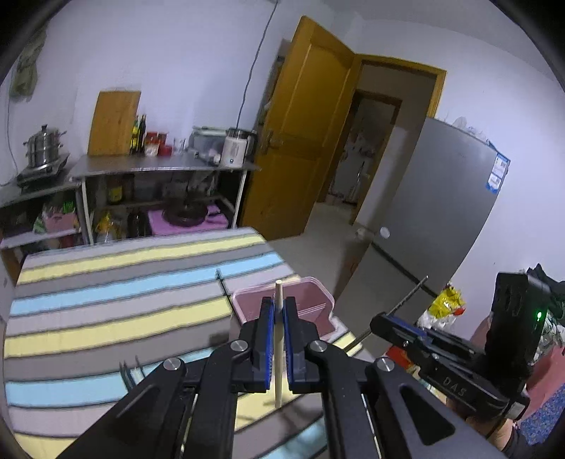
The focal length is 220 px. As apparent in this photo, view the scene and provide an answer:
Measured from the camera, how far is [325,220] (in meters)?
2.953

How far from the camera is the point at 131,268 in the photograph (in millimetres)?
424

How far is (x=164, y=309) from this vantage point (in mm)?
373

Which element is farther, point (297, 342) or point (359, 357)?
point (359, 357)

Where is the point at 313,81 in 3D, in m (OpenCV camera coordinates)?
(0.257, -1.244, 1.266)

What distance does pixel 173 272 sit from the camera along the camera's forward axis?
46.3cm

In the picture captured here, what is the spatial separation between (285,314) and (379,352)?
1.426 m

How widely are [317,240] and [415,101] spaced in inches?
90.59

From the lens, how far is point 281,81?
1155mm

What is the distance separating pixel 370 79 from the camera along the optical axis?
2.272 meters

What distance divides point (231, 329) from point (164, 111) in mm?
1514

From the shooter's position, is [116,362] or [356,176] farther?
[356,176]

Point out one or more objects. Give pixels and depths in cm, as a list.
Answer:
- table (105, 300): 32.8 cm
- grey refrigerator (434, 211): 83.6 cm
- open wooden door (303, 141): 159.7 cm
- dark fork (127, 374): 23.9 cm
- pale wooden chopstick (278, 353): 12.0 cm

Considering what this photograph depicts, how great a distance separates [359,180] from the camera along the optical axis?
12.519 feet

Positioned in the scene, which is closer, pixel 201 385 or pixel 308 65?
pixel 201 385

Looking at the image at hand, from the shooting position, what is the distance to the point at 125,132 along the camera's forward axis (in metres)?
0.984

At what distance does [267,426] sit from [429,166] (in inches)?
45.02

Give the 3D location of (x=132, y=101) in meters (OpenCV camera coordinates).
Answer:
(-0.934, -0.925, 0.901)
